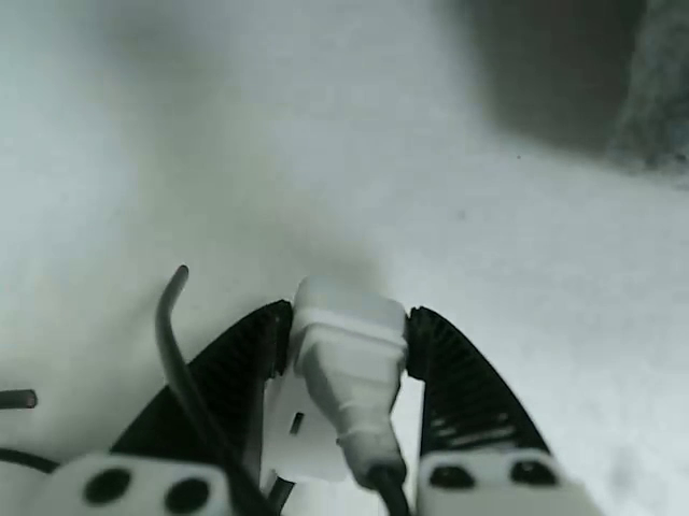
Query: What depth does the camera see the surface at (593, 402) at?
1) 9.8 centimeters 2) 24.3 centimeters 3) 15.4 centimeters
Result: 3
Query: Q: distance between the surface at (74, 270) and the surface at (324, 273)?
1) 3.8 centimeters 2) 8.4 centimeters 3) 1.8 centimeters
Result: 2
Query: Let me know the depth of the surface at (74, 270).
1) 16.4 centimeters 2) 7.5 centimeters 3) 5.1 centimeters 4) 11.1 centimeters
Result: 1
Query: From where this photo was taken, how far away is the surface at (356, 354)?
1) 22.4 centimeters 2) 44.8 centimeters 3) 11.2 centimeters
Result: 3
